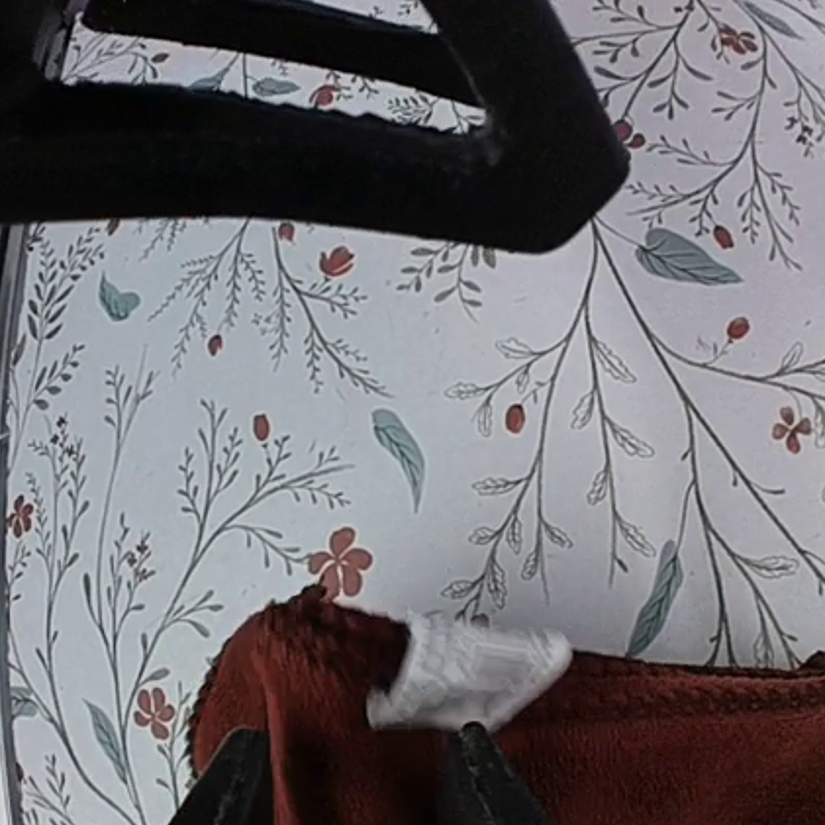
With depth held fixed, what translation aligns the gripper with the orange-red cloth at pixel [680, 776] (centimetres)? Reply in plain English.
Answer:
To line the gripper up with the orange-red cloth, it should move 7.6 cm to the right and 4.2 cm down.
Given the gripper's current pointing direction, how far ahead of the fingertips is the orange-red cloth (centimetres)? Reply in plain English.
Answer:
The forward offset of the orange-red cloth from the gripper's fingertips along the gripper's axis is 1.4 cm.
